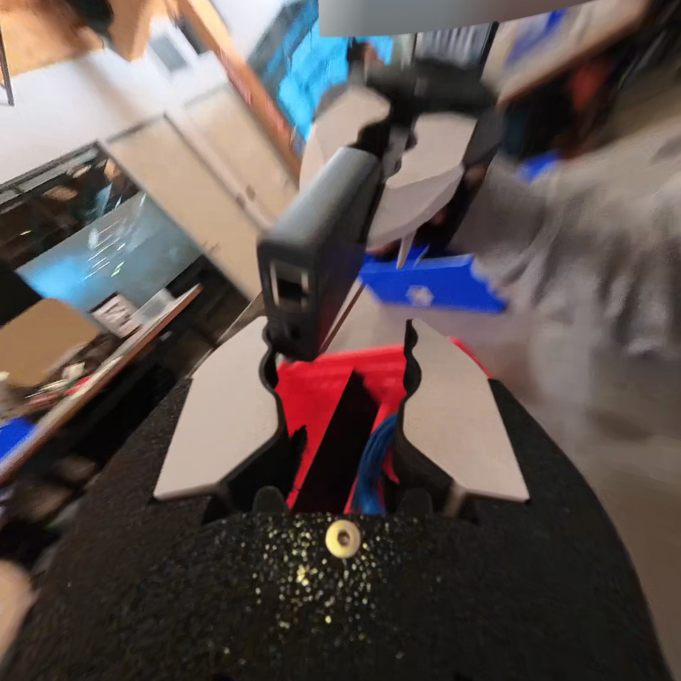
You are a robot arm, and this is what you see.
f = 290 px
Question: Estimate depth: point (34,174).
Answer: 9.2 ft.

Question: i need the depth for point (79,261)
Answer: 10.0 ft.

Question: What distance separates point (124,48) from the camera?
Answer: 10.5 ft.

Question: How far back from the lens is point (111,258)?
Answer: 10.6 ft.

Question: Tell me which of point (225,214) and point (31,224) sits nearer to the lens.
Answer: Point (31,224).

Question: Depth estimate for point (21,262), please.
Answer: 9.1 ft.

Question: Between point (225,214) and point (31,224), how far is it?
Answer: 6.7 ft.

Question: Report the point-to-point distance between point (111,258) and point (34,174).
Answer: 3.0 ft.

